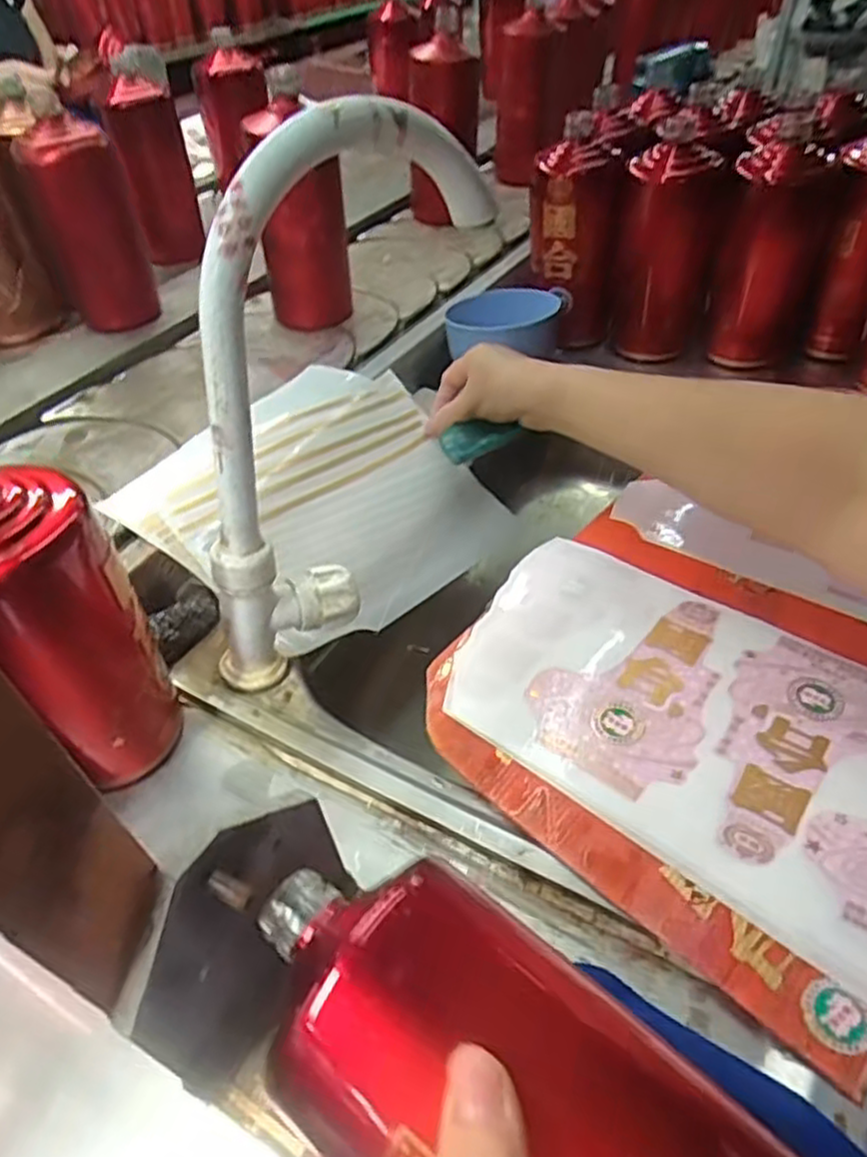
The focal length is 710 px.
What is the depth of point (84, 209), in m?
0.584
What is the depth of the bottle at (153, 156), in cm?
75.4
